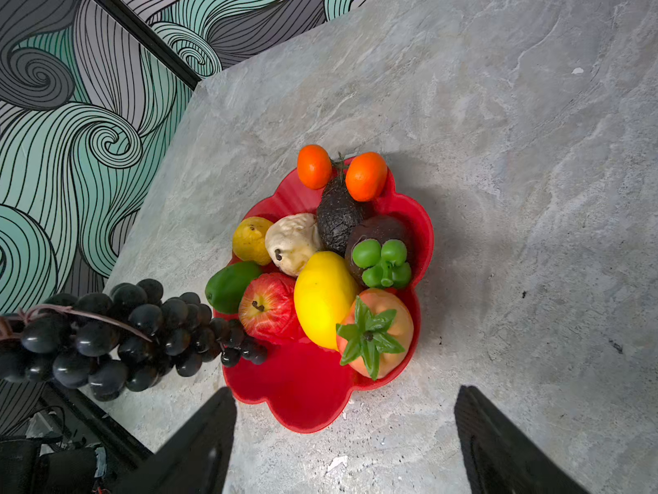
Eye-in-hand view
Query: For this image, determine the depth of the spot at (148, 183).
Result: 73.8 centimeters
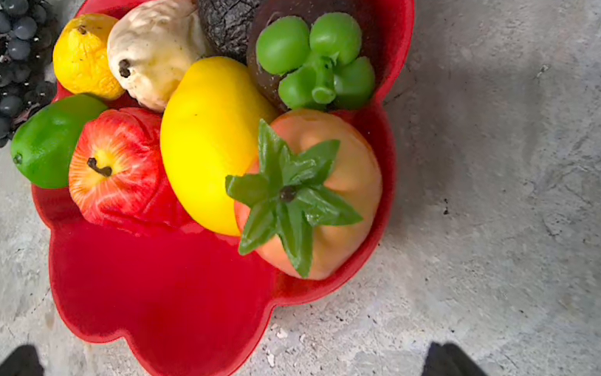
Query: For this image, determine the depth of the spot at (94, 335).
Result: 25.5 centimeters
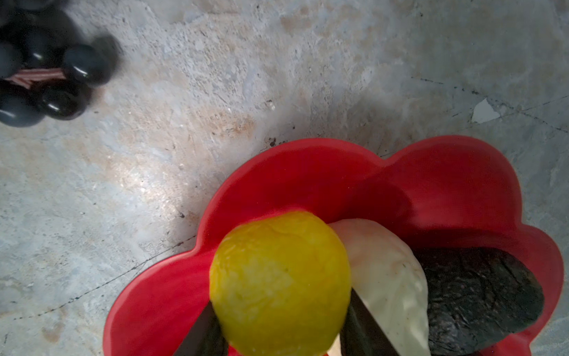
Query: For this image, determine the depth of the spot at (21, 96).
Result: 10.0 centimeters
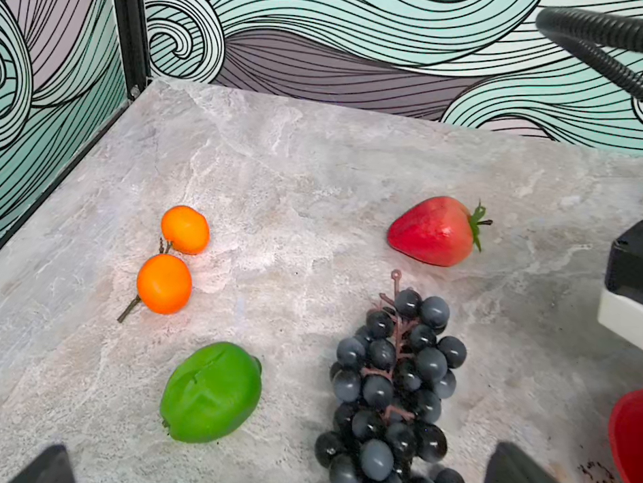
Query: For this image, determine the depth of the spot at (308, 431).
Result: 31.9 centimeters
